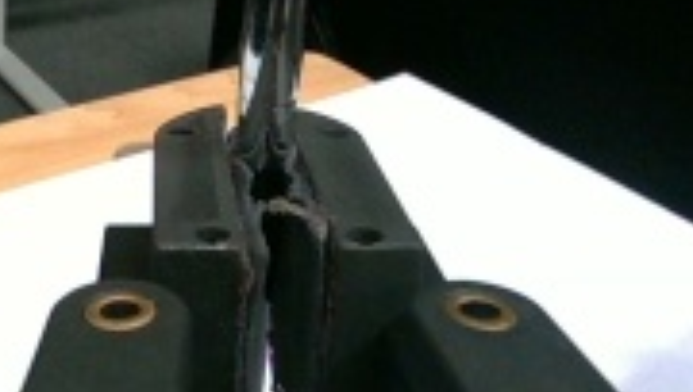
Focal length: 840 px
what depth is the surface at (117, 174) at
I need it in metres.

0.48

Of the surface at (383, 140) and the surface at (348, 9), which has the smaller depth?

surface at (383, 140)

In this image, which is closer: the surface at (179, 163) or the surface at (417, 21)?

surface at (179, 163)

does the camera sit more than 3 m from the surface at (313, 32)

no

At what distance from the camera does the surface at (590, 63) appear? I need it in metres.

1.20

